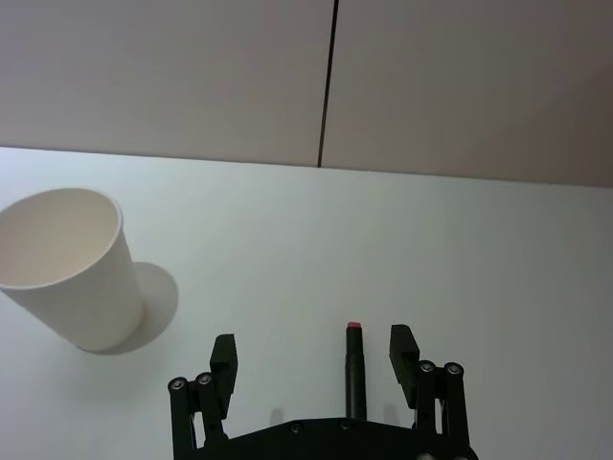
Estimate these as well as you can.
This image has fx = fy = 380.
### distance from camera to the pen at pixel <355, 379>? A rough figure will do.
297 mm.

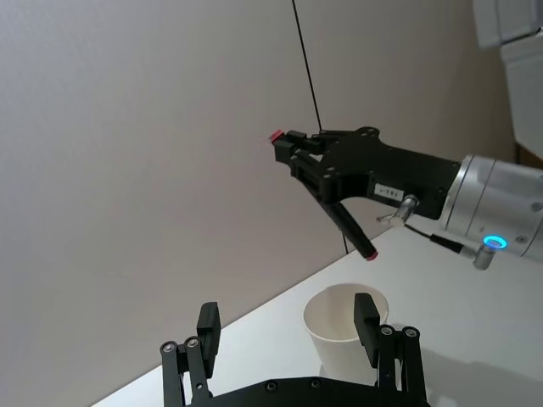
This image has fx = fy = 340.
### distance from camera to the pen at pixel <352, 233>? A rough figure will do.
290 mm.

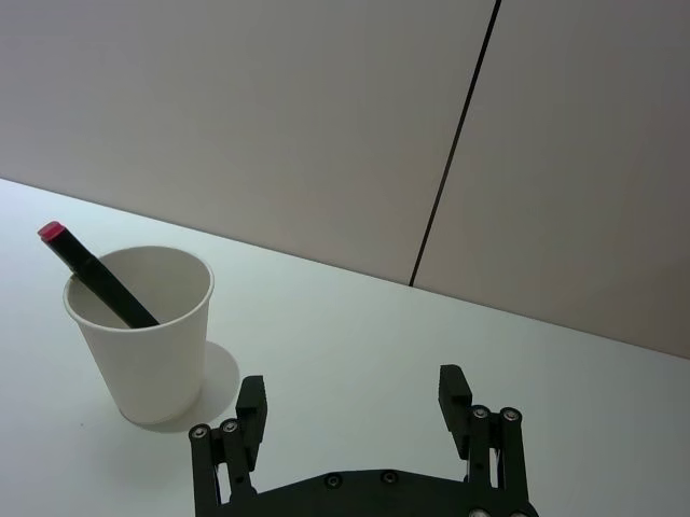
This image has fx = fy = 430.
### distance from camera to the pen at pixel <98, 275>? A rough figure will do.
273 mm.

